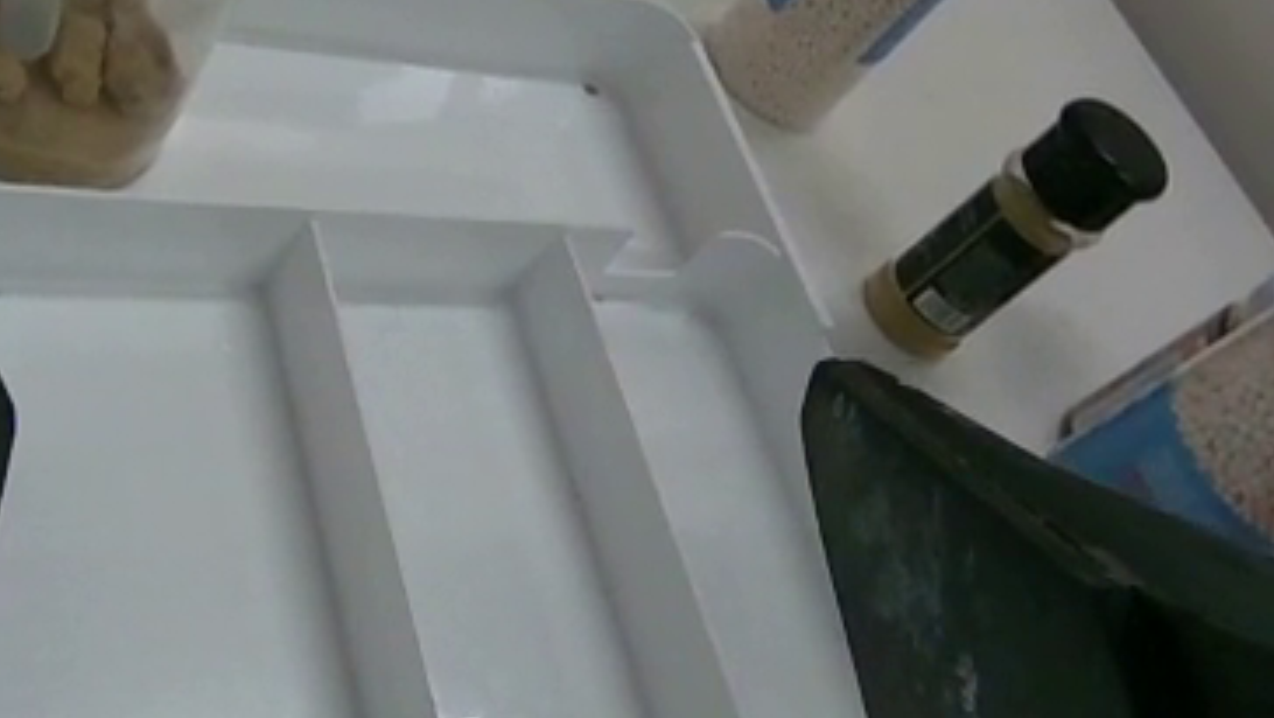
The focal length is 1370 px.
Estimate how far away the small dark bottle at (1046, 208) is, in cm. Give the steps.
Actual span: about 11.0 cm
Opposite edges: (894, 341), (1139, 127)
Apparent span = sqrt((1139 - 894)^2 + (341 - 127)^2) = 325 px
Depth = focal length * actual span / apparent span = 1370 * 11.0 / 325 = 46.4 cm
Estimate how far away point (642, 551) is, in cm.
35.5
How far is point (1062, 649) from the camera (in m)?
0.088
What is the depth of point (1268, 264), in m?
0.680
